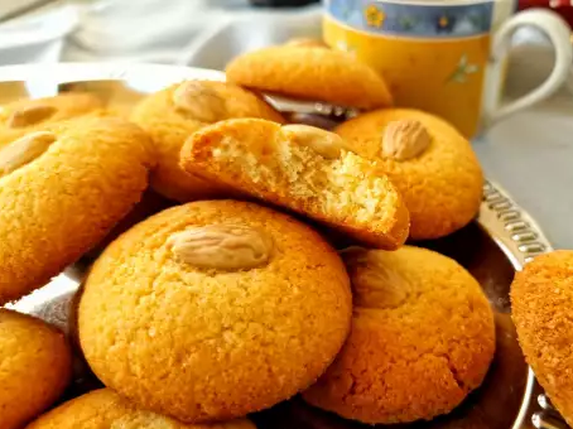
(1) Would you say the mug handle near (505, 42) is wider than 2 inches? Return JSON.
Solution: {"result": false}
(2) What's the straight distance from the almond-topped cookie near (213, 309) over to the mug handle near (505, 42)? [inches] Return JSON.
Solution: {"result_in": 6.8}
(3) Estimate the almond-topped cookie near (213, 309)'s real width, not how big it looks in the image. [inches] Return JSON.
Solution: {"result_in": 2.4}
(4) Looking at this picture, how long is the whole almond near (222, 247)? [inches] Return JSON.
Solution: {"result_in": 0.9}
